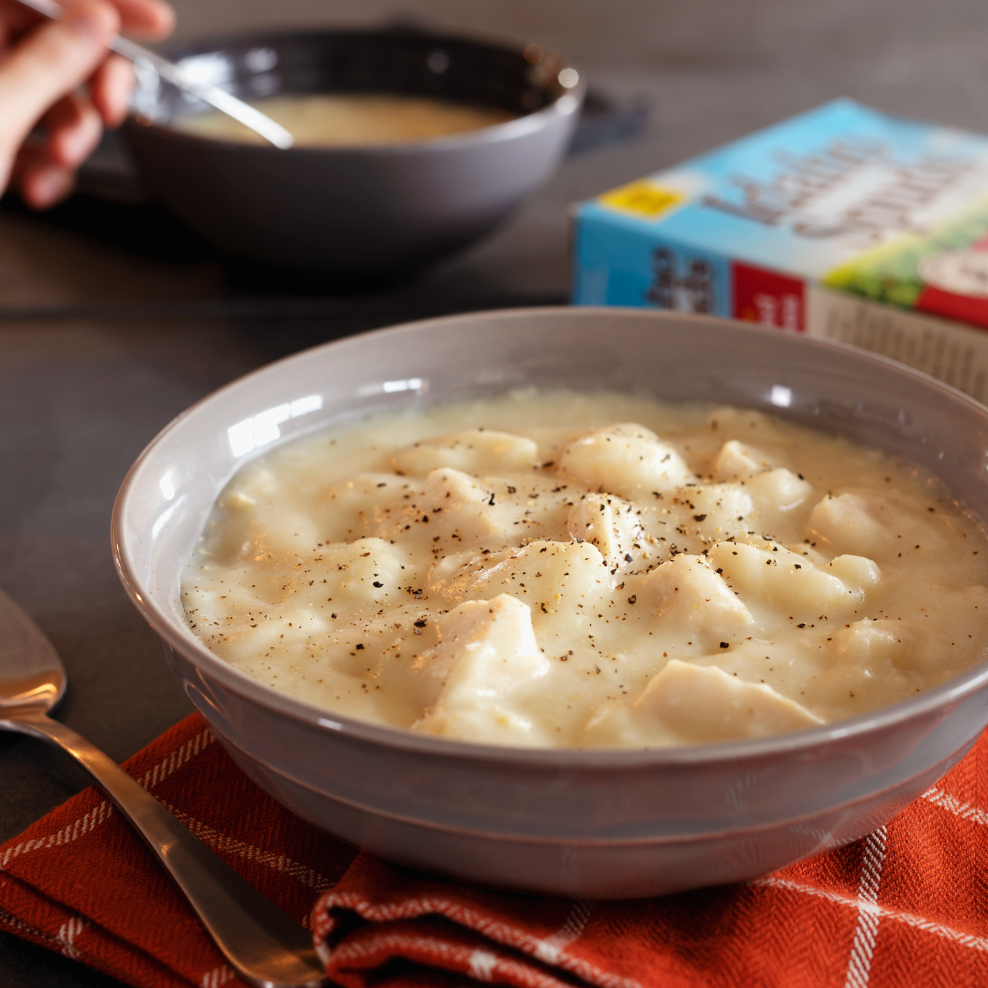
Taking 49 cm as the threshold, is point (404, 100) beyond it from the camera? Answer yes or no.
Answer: yes
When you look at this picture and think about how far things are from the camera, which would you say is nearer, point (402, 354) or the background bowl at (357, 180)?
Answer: point (402, 354)
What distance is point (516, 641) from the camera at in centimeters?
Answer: 40.0
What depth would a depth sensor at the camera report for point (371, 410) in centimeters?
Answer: 49.3
